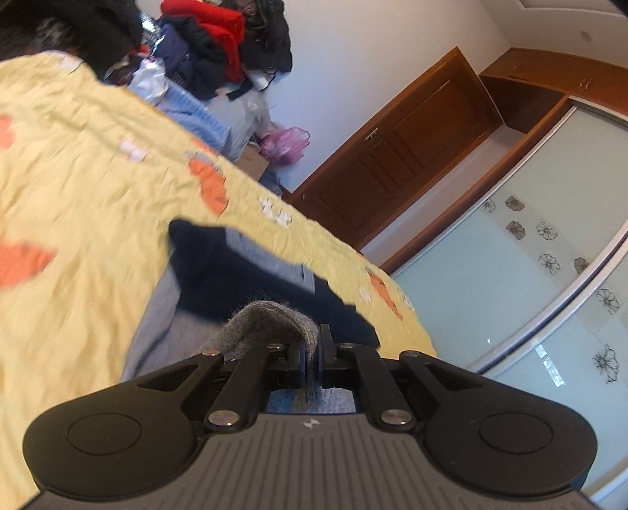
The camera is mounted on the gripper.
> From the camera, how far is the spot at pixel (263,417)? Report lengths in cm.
Approx. 6 cm.
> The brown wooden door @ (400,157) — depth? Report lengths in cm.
Approx. 243 cm.
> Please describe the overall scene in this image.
The photo shows a tilted view of a bedroom, with a dark gripper in the foreground and a grey and dark navy garment lying on a patterned bed. A heap of clothes and other items is piled at the far side of the bed. A wooden door and a wardrobe with pale, flower-decorated sliding panels stand in the background.
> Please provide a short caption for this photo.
Gripper above a bed with clothing
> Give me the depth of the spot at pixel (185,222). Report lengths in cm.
Approx. 34 cm.
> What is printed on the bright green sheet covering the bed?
The sheet is yellow, with orange and white motifs.
